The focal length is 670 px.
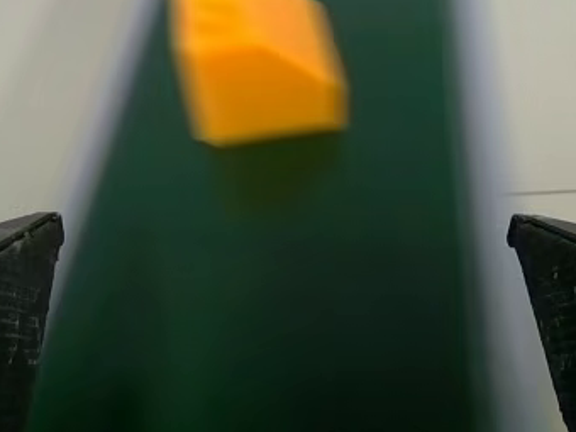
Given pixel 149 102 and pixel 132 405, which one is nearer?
pixel 132 405

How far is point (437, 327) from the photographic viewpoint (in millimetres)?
119

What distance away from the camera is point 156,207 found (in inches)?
5.49

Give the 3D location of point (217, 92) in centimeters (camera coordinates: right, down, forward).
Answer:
(-1.5, -2.6, 13.9)

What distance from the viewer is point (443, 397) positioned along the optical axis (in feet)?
0.364

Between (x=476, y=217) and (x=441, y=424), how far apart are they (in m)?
0.043

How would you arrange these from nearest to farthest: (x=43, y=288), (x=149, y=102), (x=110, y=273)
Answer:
1. (x=43, y=288)
2. (x=110, y=273)
3. (x=149, y=102)

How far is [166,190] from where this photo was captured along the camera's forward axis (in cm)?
14.2

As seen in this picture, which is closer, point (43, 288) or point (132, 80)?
point (43, 288)

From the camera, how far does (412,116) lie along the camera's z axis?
15.0 cm

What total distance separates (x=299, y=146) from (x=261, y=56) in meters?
0.023

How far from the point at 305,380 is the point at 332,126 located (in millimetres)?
60

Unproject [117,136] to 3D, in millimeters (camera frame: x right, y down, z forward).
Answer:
(-40, -19, 153)

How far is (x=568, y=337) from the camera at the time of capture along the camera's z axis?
92mm

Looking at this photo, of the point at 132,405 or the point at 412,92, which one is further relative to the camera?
the point at 412,92

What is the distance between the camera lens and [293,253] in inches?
5.13

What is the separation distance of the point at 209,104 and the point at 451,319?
65 mm

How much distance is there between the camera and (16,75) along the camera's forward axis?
0.940 ft

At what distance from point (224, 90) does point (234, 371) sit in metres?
0.058

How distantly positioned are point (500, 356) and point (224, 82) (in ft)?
0.241

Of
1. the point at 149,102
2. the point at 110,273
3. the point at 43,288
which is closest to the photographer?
the point at 43,288

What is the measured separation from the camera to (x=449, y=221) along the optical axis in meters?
0.133

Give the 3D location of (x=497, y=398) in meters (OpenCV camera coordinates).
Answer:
(0.033, 0.029, 0.110)
